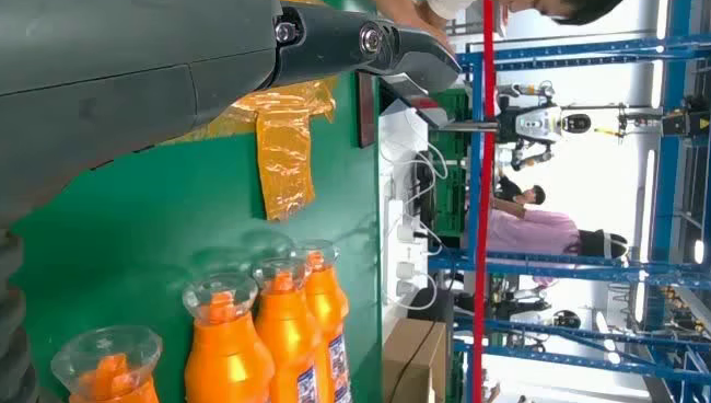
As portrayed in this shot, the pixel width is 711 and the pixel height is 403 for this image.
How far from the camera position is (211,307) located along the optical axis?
0.361 metres

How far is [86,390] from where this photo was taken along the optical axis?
0.255m

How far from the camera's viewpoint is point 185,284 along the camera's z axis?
0.376 metres

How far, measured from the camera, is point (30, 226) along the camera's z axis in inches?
9.81
